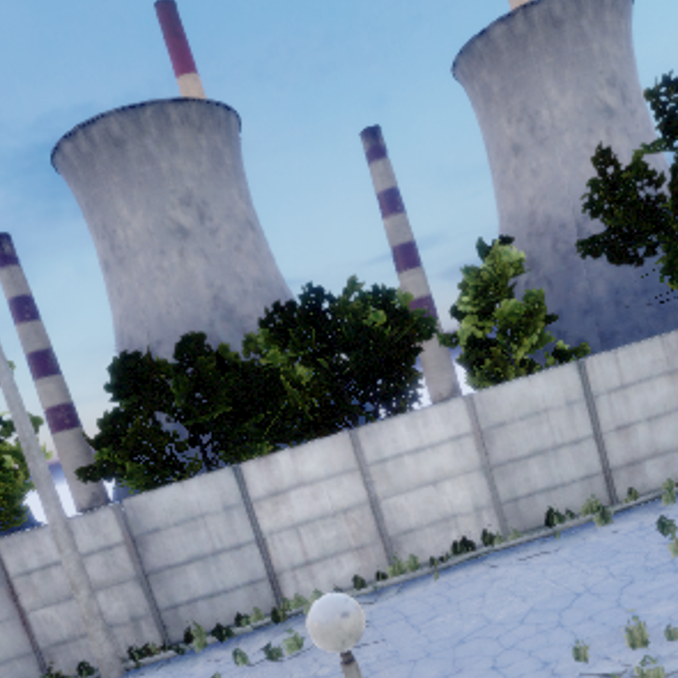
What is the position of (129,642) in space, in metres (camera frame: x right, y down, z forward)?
(-5.04, 7.32, 16.84)

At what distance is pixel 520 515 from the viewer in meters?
17.6

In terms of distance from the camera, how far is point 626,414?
17.9m

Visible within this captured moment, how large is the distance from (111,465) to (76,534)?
16.2 feet

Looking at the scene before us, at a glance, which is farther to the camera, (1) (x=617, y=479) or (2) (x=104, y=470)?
(2) (x=104, y=470)

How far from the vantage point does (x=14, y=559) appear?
661 inches

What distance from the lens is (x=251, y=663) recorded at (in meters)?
13.6

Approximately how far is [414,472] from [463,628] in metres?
5.71

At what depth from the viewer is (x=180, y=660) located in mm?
15519

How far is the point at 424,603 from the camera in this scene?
47.1 feet

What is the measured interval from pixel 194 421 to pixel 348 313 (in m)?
5.64

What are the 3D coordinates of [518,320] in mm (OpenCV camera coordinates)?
(5544, -387, 22963)

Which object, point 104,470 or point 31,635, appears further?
point 104,470

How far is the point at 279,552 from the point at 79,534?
4.64m

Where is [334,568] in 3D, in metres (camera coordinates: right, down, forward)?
(-0.13, 5.67, 17.27)

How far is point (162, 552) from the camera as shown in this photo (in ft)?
56.2

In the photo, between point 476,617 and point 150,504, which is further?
point 150,504

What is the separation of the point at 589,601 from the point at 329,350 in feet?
38.5

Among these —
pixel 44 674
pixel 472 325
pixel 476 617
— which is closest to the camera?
pixel 476 617

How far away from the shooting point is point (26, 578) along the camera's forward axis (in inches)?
661

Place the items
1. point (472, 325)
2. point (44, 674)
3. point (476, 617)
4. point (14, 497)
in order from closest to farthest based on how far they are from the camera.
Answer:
point (476, 617) → point (44, 674) → point (14, 497) → point (472, 325)

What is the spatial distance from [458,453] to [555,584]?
201 inches

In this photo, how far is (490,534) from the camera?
56.3ft
